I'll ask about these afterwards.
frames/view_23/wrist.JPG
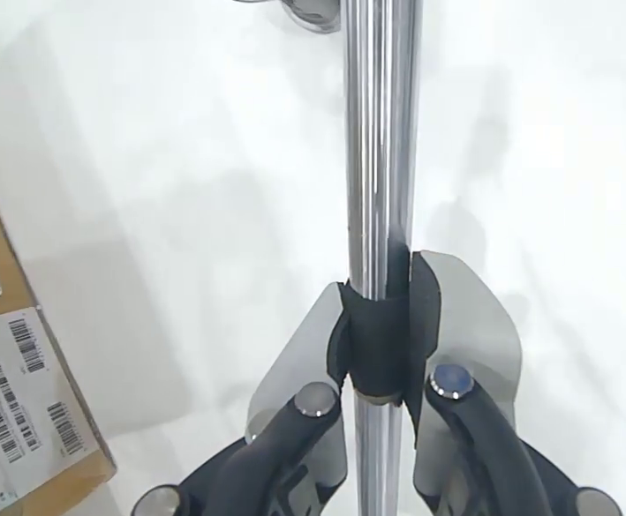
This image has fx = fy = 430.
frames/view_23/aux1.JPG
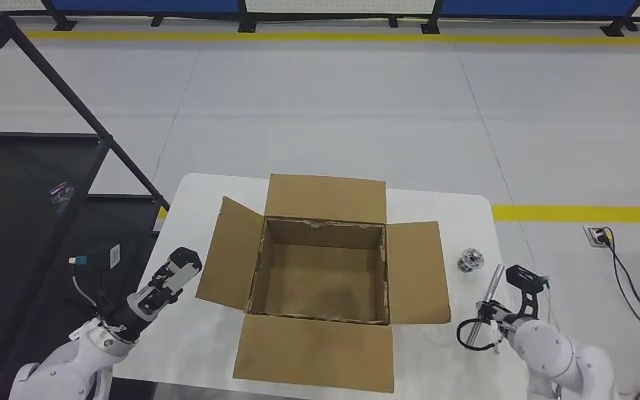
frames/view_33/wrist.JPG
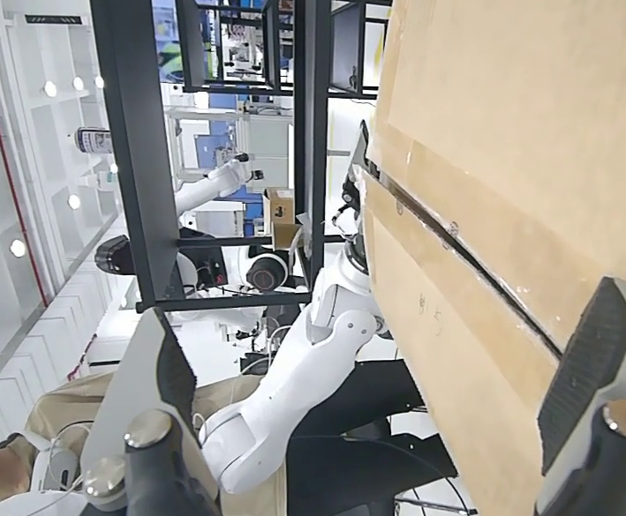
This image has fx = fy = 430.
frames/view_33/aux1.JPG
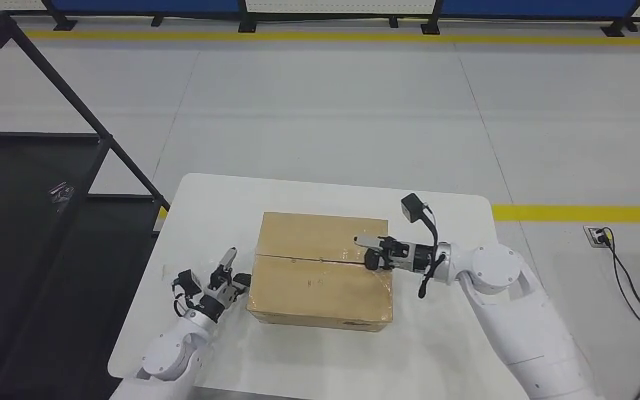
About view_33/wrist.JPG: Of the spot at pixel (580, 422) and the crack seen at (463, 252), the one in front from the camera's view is the spot at pixel (580, 422).
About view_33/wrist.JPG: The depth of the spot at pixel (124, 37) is 74.8 centimetres.
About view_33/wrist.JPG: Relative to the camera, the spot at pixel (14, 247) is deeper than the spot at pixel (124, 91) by 463.7 centimetres.
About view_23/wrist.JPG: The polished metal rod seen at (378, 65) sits 8.2 centimetres from the camera.
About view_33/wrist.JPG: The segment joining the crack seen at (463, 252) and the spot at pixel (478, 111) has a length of 6.0 centimetres.
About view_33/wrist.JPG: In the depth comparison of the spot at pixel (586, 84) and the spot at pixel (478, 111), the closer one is the spot at pixel (586, 84).
